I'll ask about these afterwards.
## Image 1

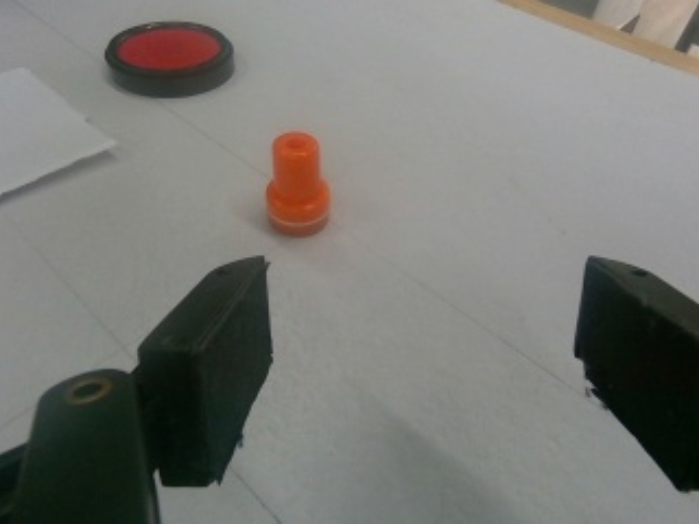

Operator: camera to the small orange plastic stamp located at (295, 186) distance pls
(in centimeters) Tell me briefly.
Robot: Around 18.4 centimeters.
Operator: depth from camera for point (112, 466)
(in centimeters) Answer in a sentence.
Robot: The depth is 5.3 centimeters.
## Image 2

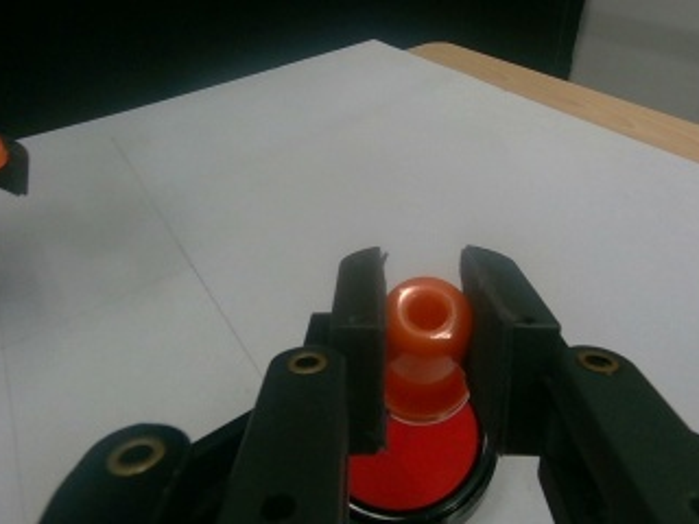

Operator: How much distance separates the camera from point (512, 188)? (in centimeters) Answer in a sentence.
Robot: That's 29.0 centimeters.
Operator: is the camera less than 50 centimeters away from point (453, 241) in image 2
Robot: yep
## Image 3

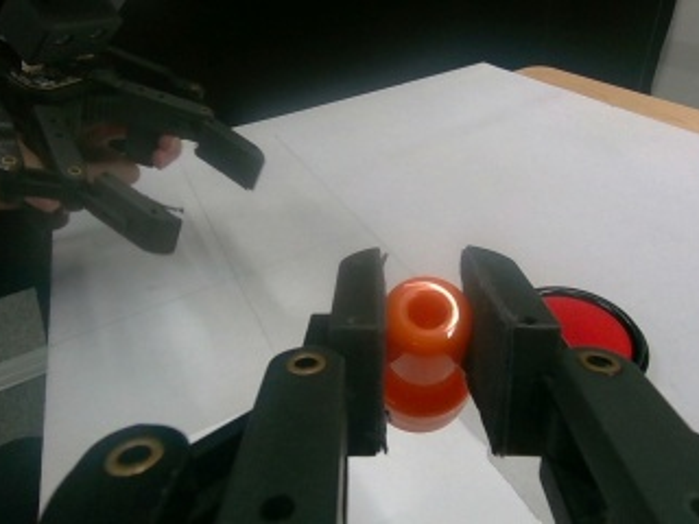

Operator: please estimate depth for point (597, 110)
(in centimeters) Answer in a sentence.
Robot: It's 43.8 centimeters away.
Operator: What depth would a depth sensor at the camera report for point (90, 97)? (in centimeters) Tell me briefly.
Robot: 24.5 centimeters, roughly.
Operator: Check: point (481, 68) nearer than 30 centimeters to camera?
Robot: nope
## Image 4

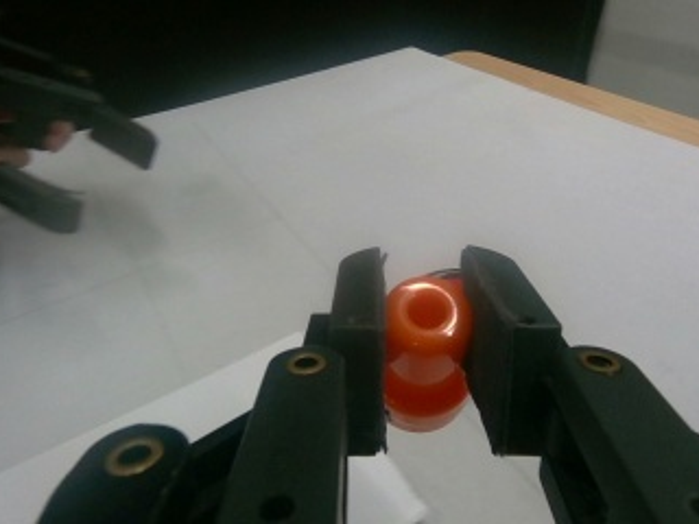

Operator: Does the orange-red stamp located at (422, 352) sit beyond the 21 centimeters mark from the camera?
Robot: nope
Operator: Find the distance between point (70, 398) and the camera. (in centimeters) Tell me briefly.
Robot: 22.3 centimeters.
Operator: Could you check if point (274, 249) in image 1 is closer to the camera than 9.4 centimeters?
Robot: nope
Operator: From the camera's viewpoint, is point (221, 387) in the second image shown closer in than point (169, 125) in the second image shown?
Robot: yep
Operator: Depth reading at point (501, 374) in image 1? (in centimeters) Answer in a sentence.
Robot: Its depth is about 16.0 centimeters.
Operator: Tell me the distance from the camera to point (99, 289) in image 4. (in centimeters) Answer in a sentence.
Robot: Its depth is about 28.2 centimeters.
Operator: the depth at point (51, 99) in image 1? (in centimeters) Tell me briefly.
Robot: About 25.8 centimeters.
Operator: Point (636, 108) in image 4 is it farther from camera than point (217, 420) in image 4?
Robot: yep
